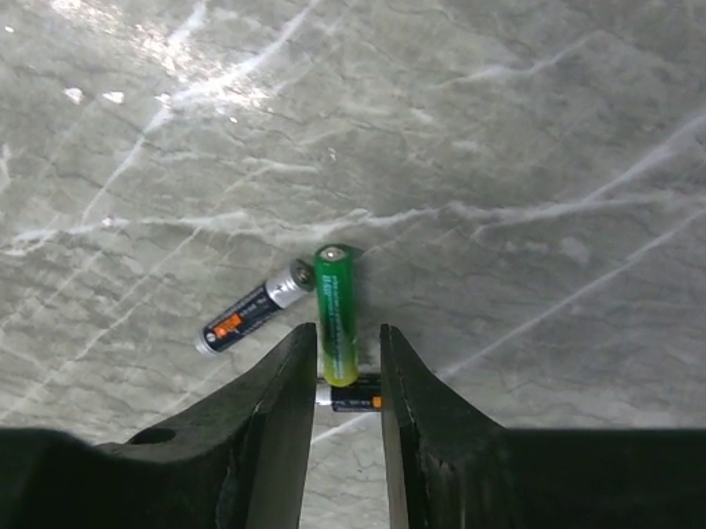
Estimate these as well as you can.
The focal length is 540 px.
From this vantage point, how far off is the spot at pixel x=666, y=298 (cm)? 13.9 centimetres
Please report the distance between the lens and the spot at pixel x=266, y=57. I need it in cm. 12.4 centimetres
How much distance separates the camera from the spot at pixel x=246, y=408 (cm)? 8.7 centimetres
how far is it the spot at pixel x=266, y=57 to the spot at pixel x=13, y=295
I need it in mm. 118 millimetres
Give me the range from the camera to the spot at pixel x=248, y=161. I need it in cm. 13.8 centimetres
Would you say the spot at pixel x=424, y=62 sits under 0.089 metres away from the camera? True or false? False
